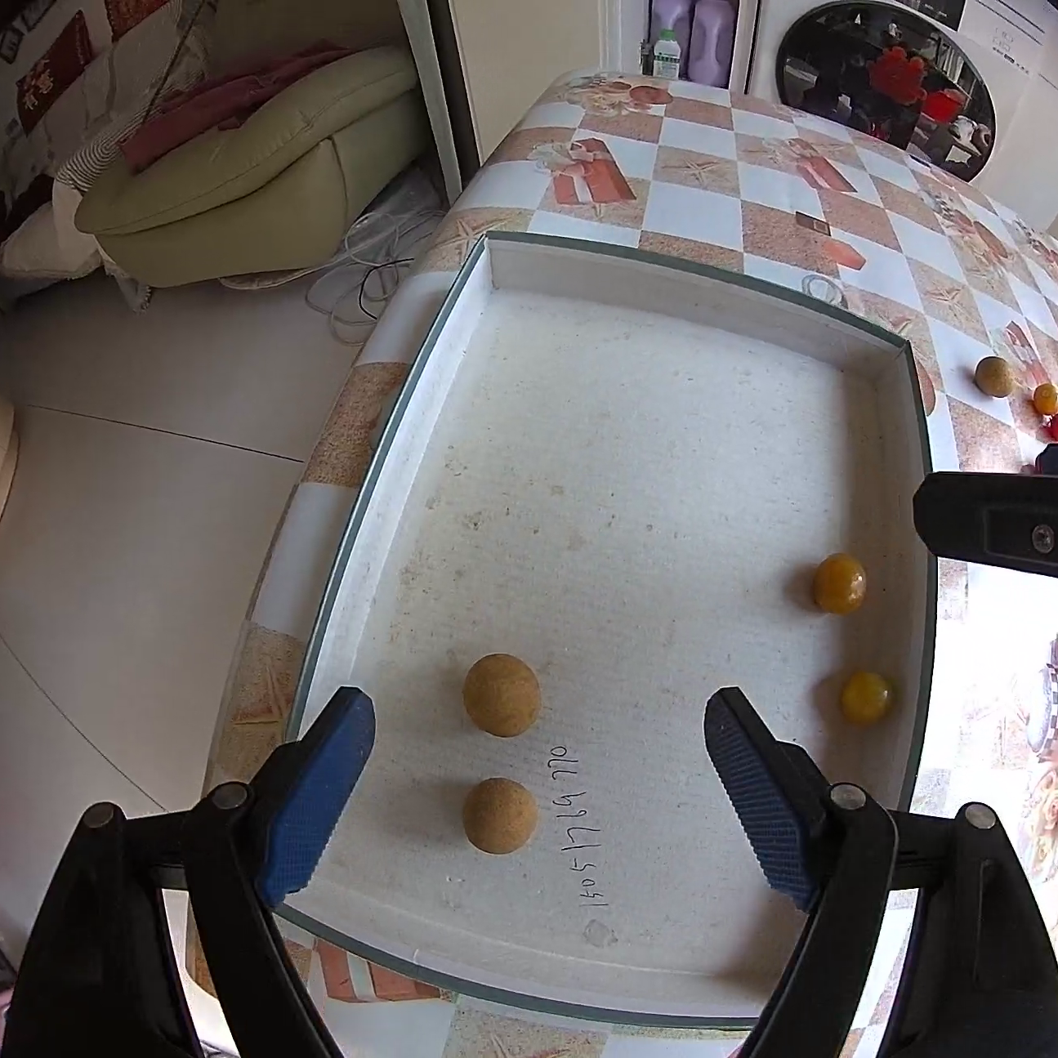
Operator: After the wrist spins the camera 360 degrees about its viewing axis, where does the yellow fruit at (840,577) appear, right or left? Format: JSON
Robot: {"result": "right"}
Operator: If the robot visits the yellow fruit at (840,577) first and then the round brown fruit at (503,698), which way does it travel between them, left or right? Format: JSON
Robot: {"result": "left"}
